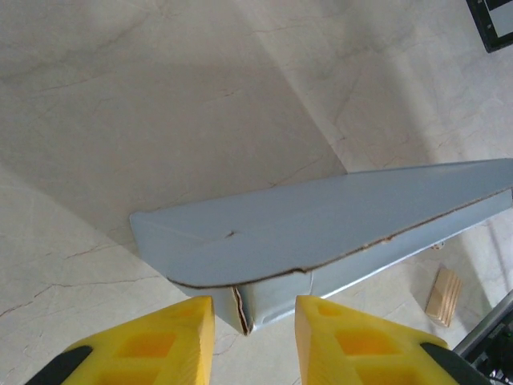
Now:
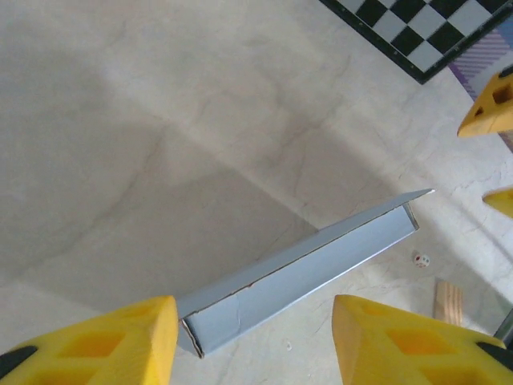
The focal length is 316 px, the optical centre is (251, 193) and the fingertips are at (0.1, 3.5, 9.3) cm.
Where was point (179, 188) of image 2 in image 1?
[203, 58]
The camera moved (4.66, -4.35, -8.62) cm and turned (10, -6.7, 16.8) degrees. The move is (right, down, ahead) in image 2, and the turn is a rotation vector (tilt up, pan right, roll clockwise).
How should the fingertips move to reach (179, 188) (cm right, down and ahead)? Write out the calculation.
Match in image 1: (203, 58)
Lens distortion: small
Corrected for the turn = (203, 58) rotated by (-10, 6.7, -16.8) degrees = (215, 133)
Disparity in y = 133 - 188 = -55 px
Pixels from centre = 133 - 193 = -60 px
Depth = (focal length · move down - pixels from centre · move ahead) / disparity = (316 · (-4.35) - (-60) · (-8.62)) / (-55) = (-1374.6 - 517.2) / (-55) = -1891.8 / (-55) = 34.4 cm
Right of the camera = (x - centre x) · depth / focal length = (179 - 251) · 34.4 / 316 = -7.8 cm
Down from the camera = (y - centre y) · depth / focal length = (188 - 193) · 34.4 / 316 = -0.5 cm
Offset = (right, down, depth) - fingertips = (-7.8, -0.5, 34.4) - (0.1, 3.5, 9.3) = (-7.9, -4.0, 25.1) cm
Between the fingers? no
